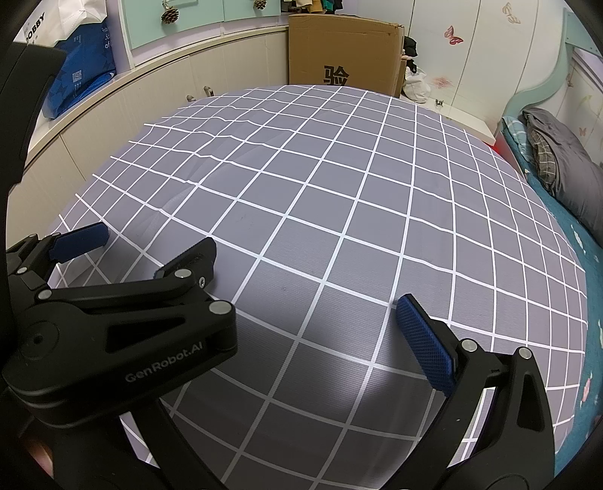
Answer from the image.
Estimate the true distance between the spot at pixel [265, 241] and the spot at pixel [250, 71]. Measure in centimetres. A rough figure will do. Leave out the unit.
80
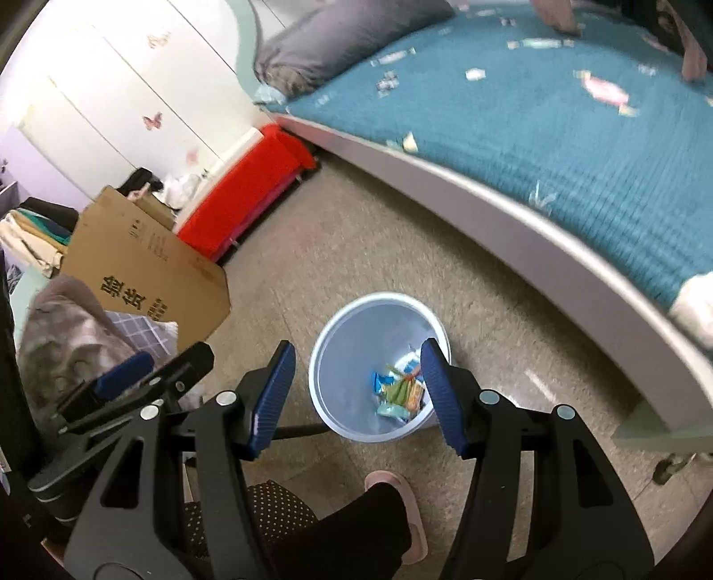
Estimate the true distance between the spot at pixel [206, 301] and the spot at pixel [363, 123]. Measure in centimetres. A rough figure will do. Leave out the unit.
103
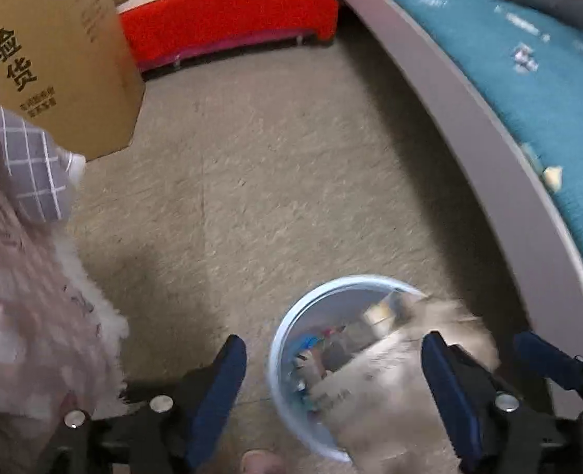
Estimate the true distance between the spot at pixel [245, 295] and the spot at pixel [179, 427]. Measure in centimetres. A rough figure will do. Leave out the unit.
64
